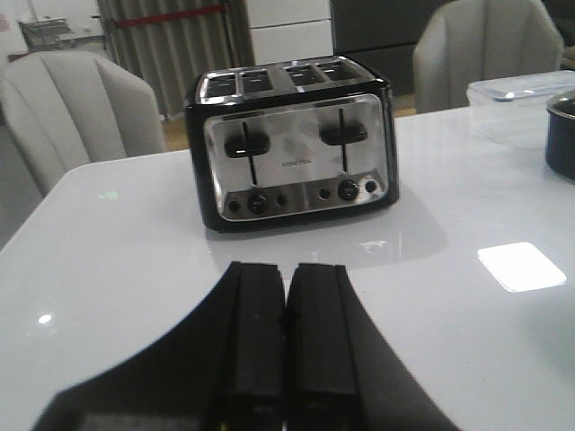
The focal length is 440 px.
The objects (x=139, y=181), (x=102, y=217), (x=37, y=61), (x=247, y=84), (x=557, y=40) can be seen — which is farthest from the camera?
(x=557, y=40)

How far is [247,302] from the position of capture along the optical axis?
9.7cm

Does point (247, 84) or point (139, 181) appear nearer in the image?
point (247, 84)

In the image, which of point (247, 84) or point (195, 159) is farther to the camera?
point (247, 84)

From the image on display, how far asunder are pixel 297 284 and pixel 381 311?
13.16 inches

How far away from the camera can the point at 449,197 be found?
0.61 metres

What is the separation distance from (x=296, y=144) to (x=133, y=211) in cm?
30.2

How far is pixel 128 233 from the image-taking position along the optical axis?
2.012ft

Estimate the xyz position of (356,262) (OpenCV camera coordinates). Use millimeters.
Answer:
(76, 75, 492)

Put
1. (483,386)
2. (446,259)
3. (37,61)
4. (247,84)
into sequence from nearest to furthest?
(483,386) → (446,259) → (247,84) → (37,61)

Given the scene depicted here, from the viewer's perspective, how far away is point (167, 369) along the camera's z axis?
0.231 feet

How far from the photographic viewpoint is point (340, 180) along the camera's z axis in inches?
21.66

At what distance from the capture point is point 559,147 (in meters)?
0.62

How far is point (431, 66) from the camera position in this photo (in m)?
1.66

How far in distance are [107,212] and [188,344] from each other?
660 mm

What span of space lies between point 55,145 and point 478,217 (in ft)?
4.17

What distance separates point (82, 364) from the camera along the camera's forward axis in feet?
1.31

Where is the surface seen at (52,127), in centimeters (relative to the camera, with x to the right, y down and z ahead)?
(-72.7, -20.8, 136.9)

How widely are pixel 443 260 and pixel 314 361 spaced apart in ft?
1.42

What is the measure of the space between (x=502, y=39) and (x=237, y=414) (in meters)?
1.86

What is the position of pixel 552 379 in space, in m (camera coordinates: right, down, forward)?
(0.198, 0.138, 0.333)

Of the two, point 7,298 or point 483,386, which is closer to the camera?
point 483,386

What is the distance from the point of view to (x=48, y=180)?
51.52 inches
